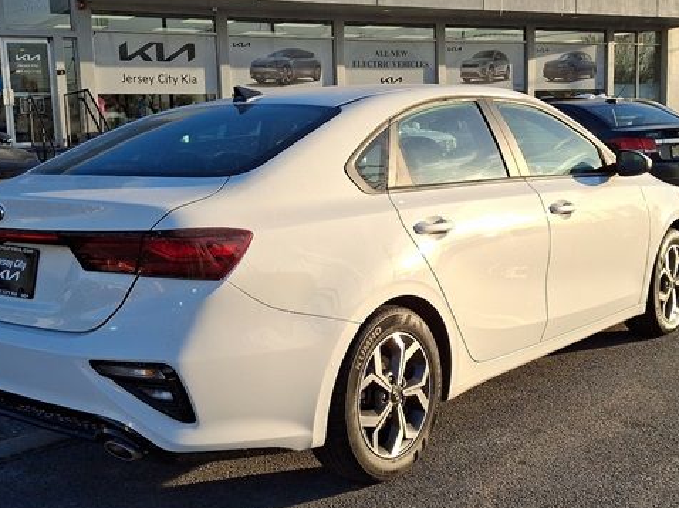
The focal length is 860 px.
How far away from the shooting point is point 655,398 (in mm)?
4583

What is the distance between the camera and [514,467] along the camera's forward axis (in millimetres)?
3712

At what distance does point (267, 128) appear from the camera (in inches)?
147

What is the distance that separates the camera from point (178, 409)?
2.85m

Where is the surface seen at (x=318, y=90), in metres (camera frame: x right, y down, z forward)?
(-0.10, -0.81, 4.24)

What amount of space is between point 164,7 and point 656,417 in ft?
53.0

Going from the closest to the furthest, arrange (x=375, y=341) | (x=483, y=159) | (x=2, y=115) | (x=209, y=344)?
(x=209, y=344)
(x=375, y=341)
(x=483, y=159)
(x=2, y=115)

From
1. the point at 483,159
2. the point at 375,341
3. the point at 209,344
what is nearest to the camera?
the point at 209,344

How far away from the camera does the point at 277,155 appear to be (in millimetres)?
3378

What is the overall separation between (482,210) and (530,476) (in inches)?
46.9

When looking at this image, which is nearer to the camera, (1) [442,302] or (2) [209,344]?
(2) [209,344]

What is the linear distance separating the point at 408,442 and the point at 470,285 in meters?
0.75

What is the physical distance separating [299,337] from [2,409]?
1181 mm

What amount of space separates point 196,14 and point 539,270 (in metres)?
16.2

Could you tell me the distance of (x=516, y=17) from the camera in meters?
23.2

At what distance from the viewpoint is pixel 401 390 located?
11.5 feet

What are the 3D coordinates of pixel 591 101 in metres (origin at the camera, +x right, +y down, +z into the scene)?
(3.25, -1.97, 11.33)

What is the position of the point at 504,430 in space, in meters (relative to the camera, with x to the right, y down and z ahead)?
(0.79, 0.85, 4.14)

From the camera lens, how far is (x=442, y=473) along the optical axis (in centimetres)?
365

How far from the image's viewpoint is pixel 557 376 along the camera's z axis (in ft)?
16.2

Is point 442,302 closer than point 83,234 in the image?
No

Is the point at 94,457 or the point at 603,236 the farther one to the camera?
the point at 603,236

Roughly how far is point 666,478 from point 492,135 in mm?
1802
